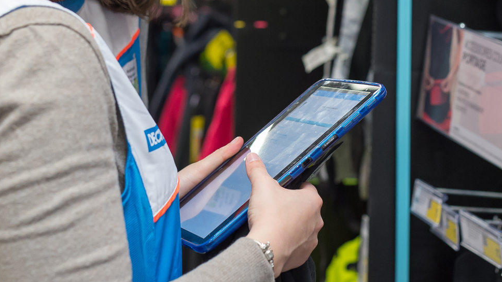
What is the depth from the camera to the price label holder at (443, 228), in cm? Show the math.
Opposite edges: (443, 205), (456, 251)
True size parallel to the image plane ≈ 10.4 cm
Size in pixels = √((456 - 443)² + (251 - 205)²) = 48 px
Focal length ≈ 850 px
Distance = focal length · true size / size in pixels = 850 · 10.4 / 48 = 184.2 cm
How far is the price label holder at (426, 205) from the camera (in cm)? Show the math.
Opposite edges: (417, 179), (436, 225)
True size parallel to the image plane ≈ 11.8 cm
Size in pixels = √((436 - 417)² + (225 - 179)²) = 50 px
Distance = focal length · true size / size in pixels = 850 · 11.8 / 50 = 200.6 cm
